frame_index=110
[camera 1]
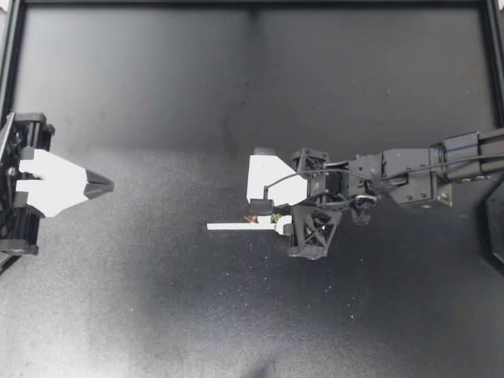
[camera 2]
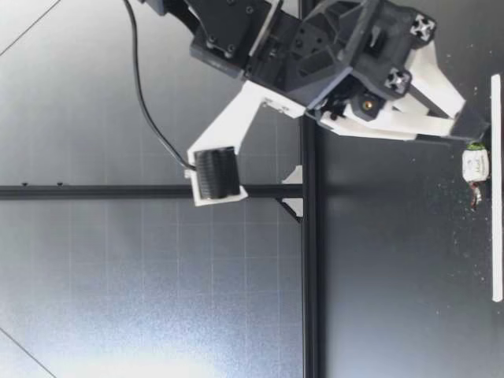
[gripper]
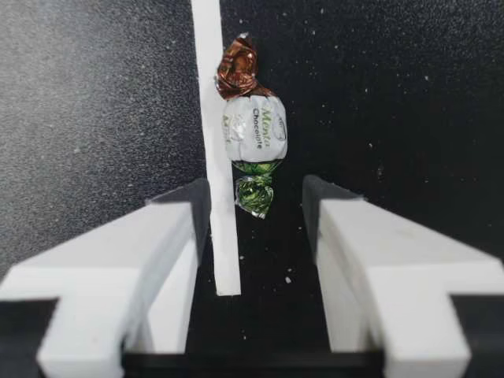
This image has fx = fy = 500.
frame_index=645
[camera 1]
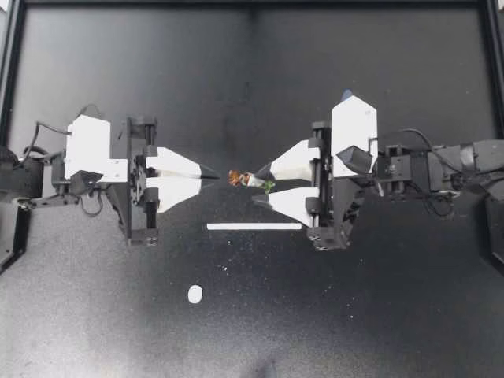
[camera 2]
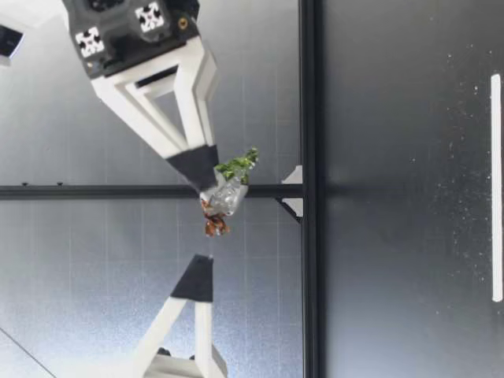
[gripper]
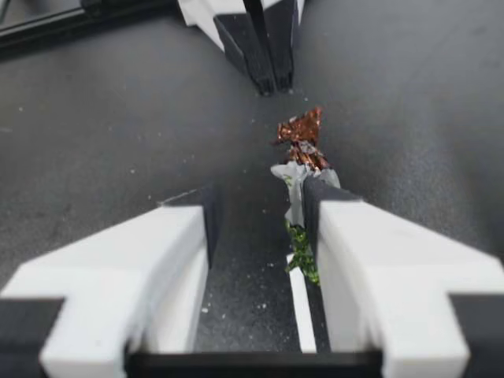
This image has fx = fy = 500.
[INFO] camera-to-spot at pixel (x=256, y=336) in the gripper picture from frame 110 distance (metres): 0.181
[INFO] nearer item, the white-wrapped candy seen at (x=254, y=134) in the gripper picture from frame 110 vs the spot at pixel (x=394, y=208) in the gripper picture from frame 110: white-wrapped candy seen at (x=254, y=134) in the gripper picture from frame 110
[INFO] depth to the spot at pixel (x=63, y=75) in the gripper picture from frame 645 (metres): 0.533
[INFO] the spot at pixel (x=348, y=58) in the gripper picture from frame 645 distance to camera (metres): 0.451
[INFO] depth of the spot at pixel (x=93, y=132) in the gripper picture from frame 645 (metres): 0.470
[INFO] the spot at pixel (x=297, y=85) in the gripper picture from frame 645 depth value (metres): 0.445
